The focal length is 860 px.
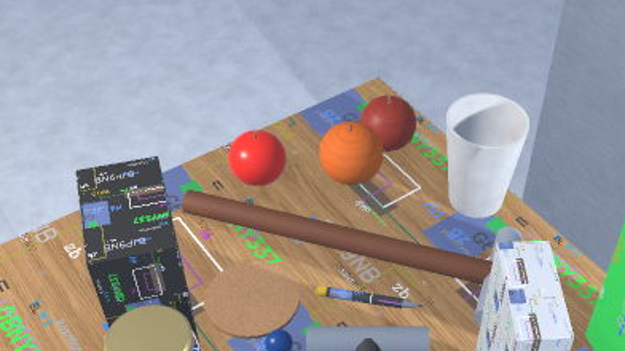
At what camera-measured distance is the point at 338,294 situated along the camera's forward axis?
2.696 ft

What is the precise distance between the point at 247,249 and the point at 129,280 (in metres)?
0.209

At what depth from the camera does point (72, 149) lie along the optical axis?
7.193 ft

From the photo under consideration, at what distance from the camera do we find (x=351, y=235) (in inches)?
33.58

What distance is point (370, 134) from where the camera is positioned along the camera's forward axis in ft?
2.980

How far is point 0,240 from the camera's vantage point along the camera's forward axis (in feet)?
6.521

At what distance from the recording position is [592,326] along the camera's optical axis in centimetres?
76.7

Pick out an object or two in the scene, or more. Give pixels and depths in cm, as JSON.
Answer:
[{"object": "coaster", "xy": [252, 299], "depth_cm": 82.7}]

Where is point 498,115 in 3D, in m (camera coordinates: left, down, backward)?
(-0.191, -0.062, -0.878)

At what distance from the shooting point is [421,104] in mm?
2285

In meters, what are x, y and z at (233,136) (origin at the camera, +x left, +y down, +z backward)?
(0.193, -0.095, -2.212)

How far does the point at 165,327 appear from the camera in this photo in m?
0.636
